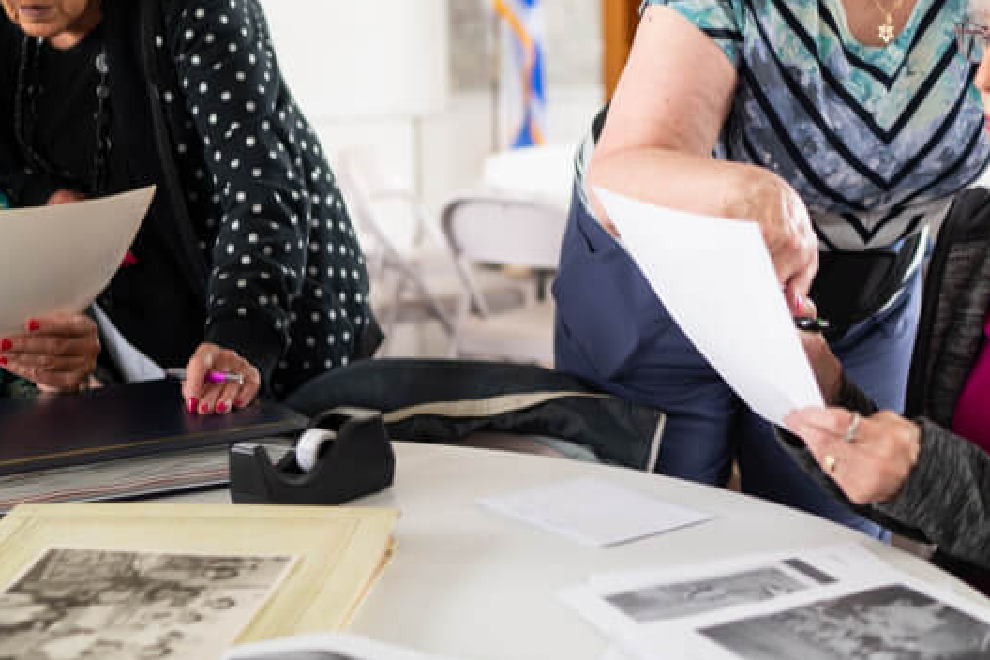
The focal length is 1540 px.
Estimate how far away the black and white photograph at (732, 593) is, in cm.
117.4
